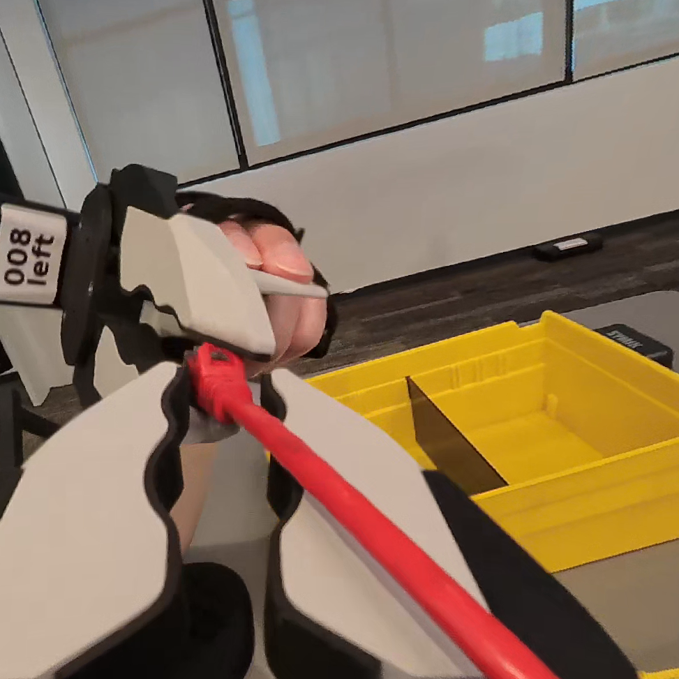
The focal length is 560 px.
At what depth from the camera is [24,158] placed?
7.641ft

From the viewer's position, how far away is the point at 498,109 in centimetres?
293.5

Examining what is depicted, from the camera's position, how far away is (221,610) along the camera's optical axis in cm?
39.5

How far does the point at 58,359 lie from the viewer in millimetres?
2646

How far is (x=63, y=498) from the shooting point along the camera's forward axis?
0.08 m

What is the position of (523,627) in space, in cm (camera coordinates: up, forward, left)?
(-3.6, 7.1, -2.2)

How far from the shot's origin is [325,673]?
0.218 feet

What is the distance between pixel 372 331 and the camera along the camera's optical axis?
2683mm

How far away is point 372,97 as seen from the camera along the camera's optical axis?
9.352ft

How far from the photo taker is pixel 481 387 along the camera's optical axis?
57.9cm
